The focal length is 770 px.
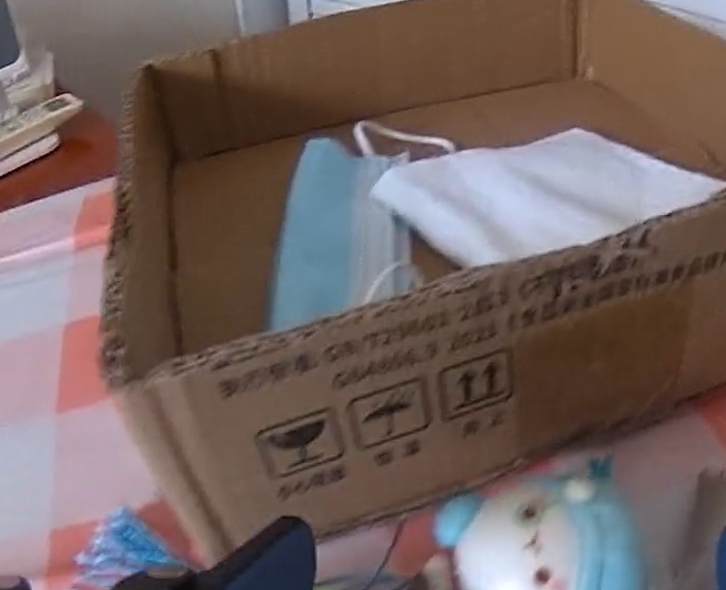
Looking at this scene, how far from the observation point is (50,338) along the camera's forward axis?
323 millimetres

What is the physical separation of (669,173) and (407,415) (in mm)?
179

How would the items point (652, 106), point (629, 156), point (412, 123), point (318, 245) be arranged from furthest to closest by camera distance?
point (412, 123) → point (652, 106) → point (629, 156) → point (318, 245)

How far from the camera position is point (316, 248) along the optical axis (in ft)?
0.915

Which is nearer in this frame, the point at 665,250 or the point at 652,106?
the point at 665,250

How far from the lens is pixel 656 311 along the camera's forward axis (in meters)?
0.204

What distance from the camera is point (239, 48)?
14.88 inches

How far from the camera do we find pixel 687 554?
0.189m

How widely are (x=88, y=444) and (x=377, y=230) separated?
0.135m

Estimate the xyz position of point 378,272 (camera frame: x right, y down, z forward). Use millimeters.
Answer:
(5, -8, 268)

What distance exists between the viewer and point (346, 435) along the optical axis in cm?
19.7

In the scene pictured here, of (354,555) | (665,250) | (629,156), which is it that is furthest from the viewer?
(629,156)

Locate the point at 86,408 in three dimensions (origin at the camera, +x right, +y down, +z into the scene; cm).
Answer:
(-10.9, 4.2, 28.4)

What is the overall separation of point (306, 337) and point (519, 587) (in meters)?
0.074

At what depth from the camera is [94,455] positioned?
264 mm

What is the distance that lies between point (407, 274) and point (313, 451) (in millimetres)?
88

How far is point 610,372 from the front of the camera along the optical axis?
0.214 metres

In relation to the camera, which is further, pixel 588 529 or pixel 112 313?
pixel 112 313

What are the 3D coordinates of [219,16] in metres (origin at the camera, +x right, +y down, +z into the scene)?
(-0.201, -0.366, 0.966)

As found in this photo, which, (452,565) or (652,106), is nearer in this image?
(452,565)

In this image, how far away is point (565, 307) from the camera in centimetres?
19.4

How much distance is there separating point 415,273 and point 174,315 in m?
0.092

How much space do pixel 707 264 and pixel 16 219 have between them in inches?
14.42
